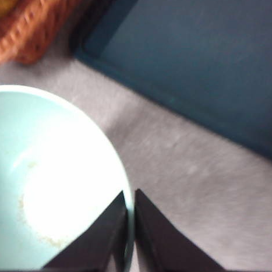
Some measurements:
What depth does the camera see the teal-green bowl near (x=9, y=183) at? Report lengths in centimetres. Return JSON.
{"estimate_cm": 16.4}
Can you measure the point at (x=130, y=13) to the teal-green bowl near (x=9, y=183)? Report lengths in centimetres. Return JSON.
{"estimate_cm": 20.1}
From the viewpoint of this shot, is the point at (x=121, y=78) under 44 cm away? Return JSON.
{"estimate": true}
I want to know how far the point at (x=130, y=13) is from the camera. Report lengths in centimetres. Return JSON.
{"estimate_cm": 26.9}
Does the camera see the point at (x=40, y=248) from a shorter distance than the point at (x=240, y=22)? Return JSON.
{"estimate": true}
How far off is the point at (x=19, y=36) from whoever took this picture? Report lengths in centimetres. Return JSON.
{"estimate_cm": 21.5}
